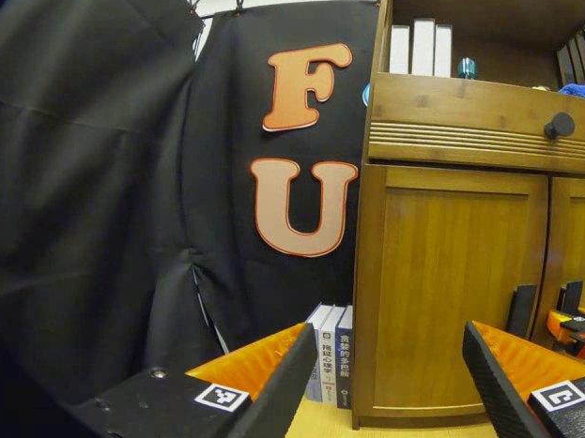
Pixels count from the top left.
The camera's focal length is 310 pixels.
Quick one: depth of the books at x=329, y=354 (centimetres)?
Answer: The camera sees the books at x=329, y=354 at a depth of 56.0 centimetres.
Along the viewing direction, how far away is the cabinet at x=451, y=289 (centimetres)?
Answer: Looking through the camera, the cabinet at x=451, y=289 is about 37.9 centimetres away.
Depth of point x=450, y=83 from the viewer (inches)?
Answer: From the lens, point x=450, y=83 is about 14.1 inches away.
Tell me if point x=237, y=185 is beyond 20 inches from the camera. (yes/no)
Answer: Yes.
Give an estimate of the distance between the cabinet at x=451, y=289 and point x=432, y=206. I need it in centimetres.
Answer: The segment joining the cabinet at x=451, y=289 and point x=432, y=206 has a length of 14.3 centimetres.
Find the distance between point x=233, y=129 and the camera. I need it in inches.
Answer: Looking through the camera, point x=233, y=129 is about 36.8 inches away.
